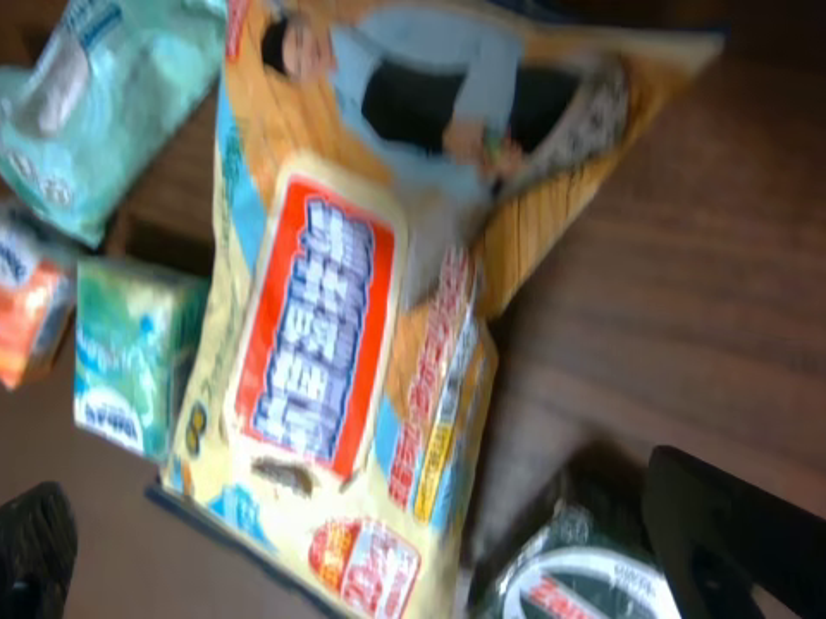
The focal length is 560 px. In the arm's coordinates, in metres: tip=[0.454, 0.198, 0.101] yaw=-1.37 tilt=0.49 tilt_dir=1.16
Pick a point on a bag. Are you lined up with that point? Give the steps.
Bag: pixel (432, 122)
Where the gripper would land: (422, 416)
Gap right in the image ≈ 0.003 m
Gap up in the image ≈ 0.070 m
Image right, in the arm's axes = (cos(yaw), sin(yaw)) = (cos(-1.37), sin(-1.37)) = (0.199, -0.980)
Image up, in the arm's axes = (-sin(yaw), cos(yaw)) = (0.980, 0.199)
Move = gap right × image right + gap up × image up = 0.003 × (0.199, -0.980) + 0.070 × (0.980, 0.199) = (0.069, 0.011) m
Target = tip + move = (0.454, 0.198) + (0.069, 0.011) = (0.523, 0.209) m
Distance to move = √(0.069² + 0.011²) = 0.070 m
Lined up (within 0.02 m)? 0.070 ≥ 0.02, so no
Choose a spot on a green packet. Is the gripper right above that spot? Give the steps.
Green packet: pixel (141, 300)
Where the gripper would land: (422, 416)
Gap right in the image ≈ -0.113 m
Gap up in the image ≈ 0.019 m
Image right, in the arm's axes = (cos(yaw), sin(yaw)) = (cos(-1.37), sin(-1.37)) = (0.199, -0.980)
Image up, in the arm's axes = (-sin(yaw), cos(yaw)) = (0.980, 0.199)
Move = gap right × image right + gap up × image up = -0.113 × (0.199, -0.980) + 0.019 × (0.980, 0.199) = (-0.004, 0.115) m
Target = tip + move = (0.454, 0.198) + (-0.004, 0.115) = (0.450, 0.313) m
Distance to move = √((-0.004)² + 0.115²) = 0.115 m
Lined up (within 0.02 m)? 0.115 ≥ 0.02, so no
